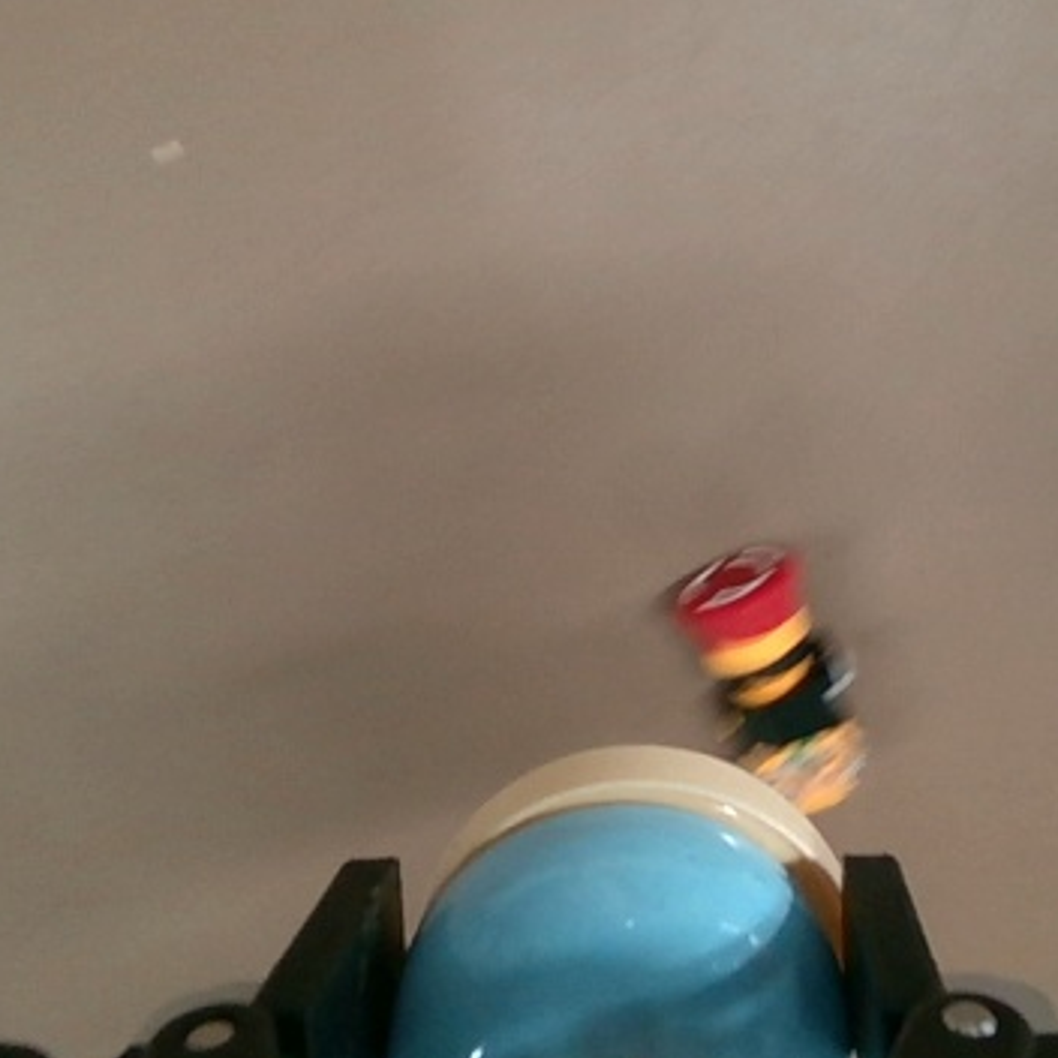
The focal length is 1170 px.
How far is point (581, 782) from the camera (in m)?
0.15
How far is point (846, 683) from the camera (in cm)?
37.5
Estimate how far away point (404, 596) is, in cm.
35.9
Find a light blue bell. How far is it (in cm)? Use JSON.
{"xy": [617, 1032], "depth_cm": 12.8}
